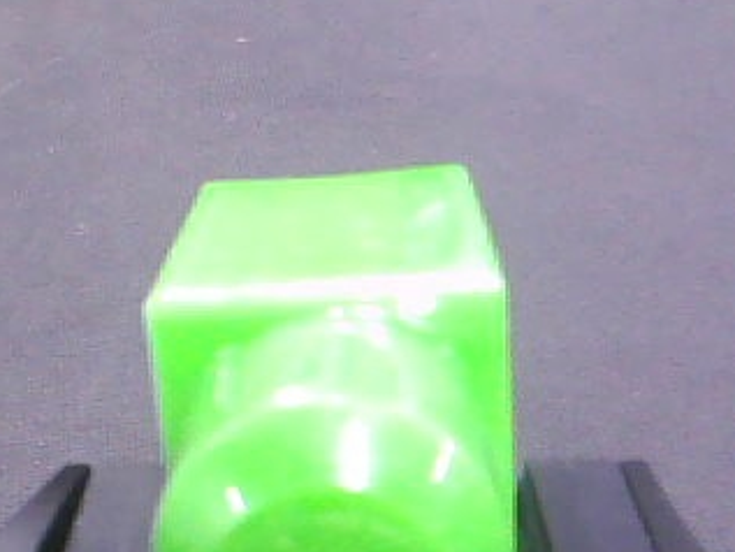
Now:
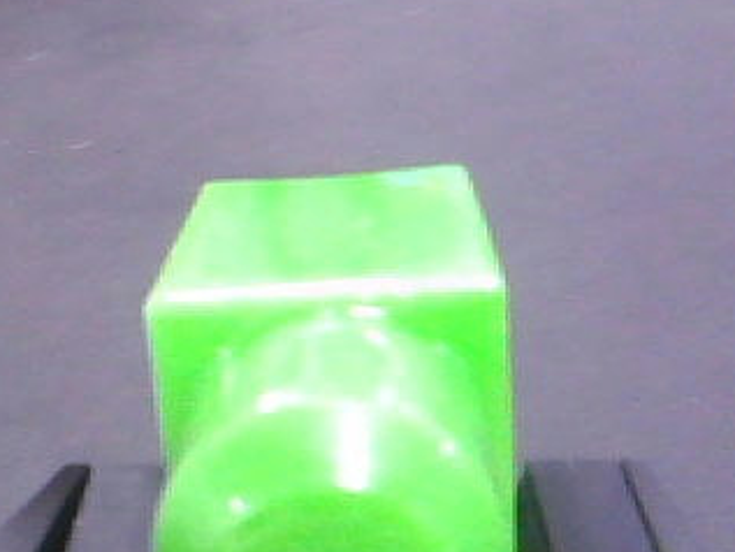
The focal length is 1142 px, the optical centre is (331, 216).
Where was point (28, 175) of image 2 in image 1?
[189, 65]
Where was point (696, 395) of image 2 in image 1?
out of view
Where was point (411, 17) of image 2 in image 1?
out of view
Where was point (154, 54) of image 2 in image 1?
out of view
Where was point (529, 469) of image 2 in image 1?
on the gripper
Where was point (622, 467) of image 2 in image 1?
on the gripper
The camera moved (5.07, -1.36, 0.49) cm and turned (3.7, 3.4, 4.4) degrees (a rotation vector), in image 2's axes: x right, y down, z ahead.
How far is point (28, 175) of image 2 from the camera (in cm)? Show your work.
Same point in image 1: (189, 65)
Lens distortion: small
Without the rotation = (189, 65) rotated by (-3.7, -3.4, -4.4) degrees = (112, 152)
Disparity in x = 112 − 28 = 84 px
Pixels from centre = 112 − 331 = -219 px
Depth = (focal length × move right − pixels from centre × move ahead) / disparity = (1142 × 5.07 − (-219) × 0.49) / 84 = (5789.94 − (-107.31)) / 84 = 5897.25 / 84 = 70.2 cm
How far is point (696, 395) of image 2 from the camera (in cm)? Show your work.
Same point in image 1: out of view, so can't triangulate
Estimated depth ≈ 53.3 cm
